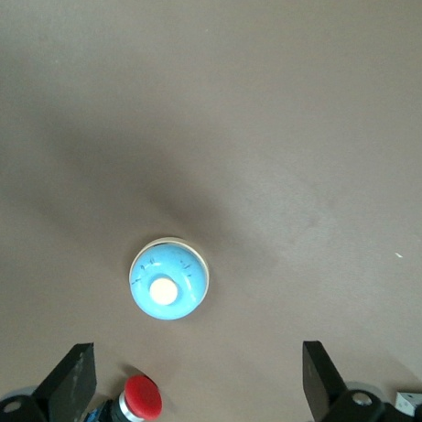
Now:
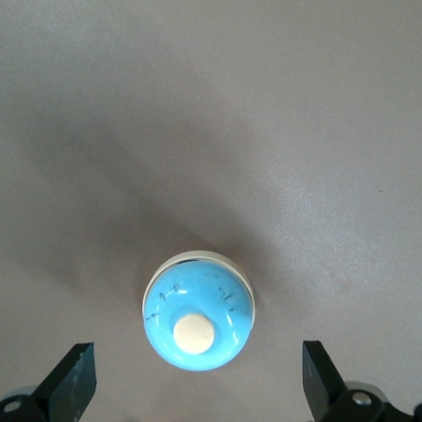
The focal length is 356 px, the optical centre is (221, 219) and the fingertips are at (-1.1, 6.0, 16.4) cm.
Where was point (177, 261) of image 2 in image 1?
[153, 244]
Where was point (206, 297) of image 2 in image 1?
[172, 267]
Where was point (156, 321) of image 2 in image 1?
[139, 284]
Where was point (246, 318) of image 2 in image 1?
[201, 281]
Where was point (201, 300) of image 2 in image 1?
[168, 269]
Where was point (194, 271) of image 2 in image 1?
[164, 250]
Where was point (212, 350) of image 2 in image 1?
[177, 303]
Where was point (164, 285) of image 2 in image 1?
[144, 260]
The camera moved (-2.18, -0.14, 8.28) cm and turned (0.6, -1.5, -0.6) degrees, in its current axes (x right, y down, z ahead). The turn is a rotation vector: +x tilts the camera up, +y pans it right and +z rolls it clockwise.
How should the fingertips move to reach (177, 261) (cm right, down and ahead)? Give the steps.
Match in image 1: (153, 244)
Lens distortion: small
Corrected for the turn = (153, 244) rotated by (-0.6, 1.5, 0.6) degrees = (162, 247)
Parallax in x = 162 − 177 = -15 px
Pixels from centre = 162 − 221 = -59 px
Depth = (focal length × move right − pixels from centre × move ahead) / parallax = (356 × (-2.18) − (-59) × 8.28) / (-15) = (-776.08 − (-488.52)) / (-15) = -287.56 / (-15) = 19.2 cm
Right of the camera = (x − centre x) × depth / focal length = (177 − 221) × 19.2 / 356 = -2.4 cm
Down from the camera = (y − centre y) × depth / focal length = (261 − 219) × 19.2 / 356 = 2.3 cm
Offset = (right, down, depth) − fingertips = (-2.4, 2.3, 19.2) − (-1.1, 6.0, 16.4) = (-1.3, -3.7, 2.8) cm
Between the fingers? no
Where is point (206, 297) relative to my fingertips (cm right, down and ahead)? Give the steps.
Match in image 1: (172, 267)
Lens distortion: small
Corrected for the turn = (172, 267) rotated by (-0.6, 1.5, 0.6) degrees = (181, 270)
Parallax in y = 270 − 297 = -27 px
Pixels from centre = 270 − 219 = 51 px
Depth = (focal length × move down − pixels from centre × move ahead) / parallax = (356 × (-0.14) − 51 × 8.28) / (-27) = (-49.84 − 422.28) / (-27) = -472.12 / (-27) = 17.5 cm
Right of the camera = (x − centre x) × depth / focal length = (206 − 221) × 17.5 / 356 = -0.7 cm
Down from the camera = (y − centre y) × depth / focal length = (297 − 219) × 17.5 / 356 = 3.8 cm
Offset = (right, down, depth) − fingertips = (-0.7, 3.8, 17.5) − (-1.1, 6.0, 16.4) = (0.4, -2.2, 1.1) cm
Between the fingers? no
